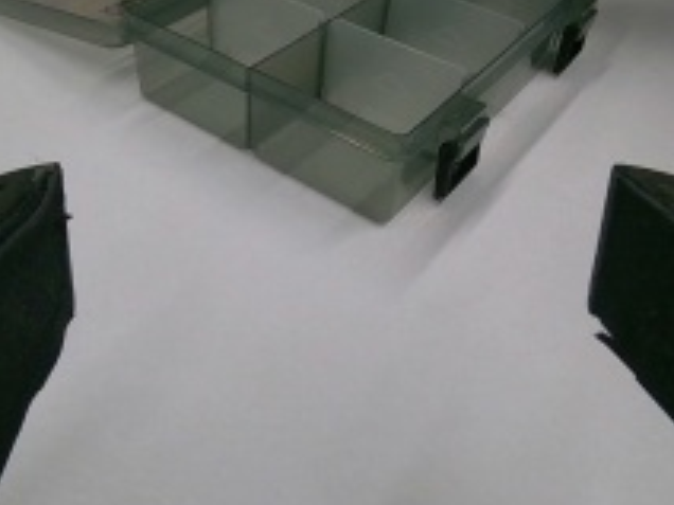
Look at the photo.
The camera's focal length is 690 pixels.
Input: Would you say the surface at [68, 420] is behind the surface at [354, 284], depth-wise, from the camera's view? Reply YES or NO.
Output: NO
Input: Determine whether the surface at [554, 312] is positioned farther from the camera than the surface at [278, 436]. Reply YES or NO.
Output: YES
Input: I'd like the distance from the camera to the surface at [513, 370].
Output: 21.4 centimetres
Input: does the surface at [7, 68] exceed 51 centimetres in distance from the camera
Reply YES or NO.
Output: NO
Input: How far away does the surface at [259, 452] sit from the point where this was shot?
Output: 18.5 centimetres
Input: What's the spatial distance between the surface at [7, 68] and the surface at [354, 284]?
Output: 19.3 centimetres
